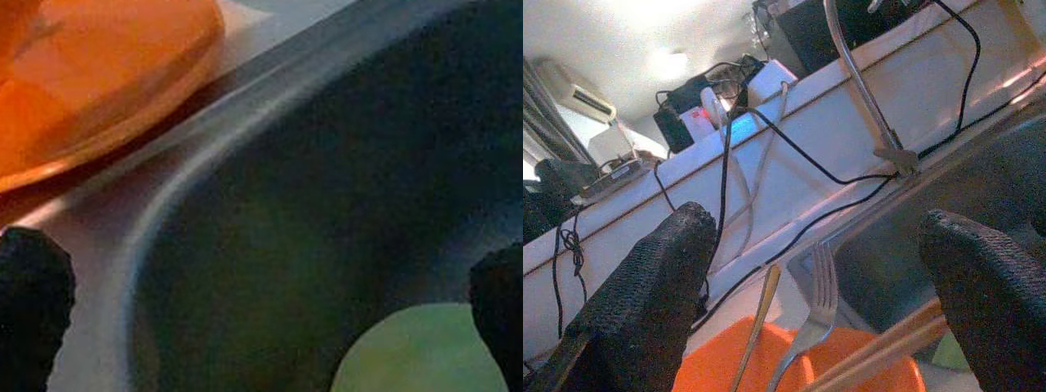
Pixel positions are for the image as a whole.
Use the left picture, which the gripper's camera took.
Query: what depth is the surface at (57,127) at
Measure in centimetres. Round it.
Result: 24 centimetres.
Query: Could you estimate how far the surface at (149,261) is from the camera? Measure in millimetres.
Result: 190 millimetres.
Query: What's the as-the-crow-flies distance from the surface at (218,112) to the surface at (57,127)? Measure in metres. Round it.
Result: 0.06 metres.
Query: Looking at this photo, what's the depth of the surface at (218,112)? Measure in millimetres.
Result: 245 millimetres.
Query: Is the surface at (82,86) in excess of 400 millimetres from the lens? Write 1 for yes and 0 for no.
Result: 0
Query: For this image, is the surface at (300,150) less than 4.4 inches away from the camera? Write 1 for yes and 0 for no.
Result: 0
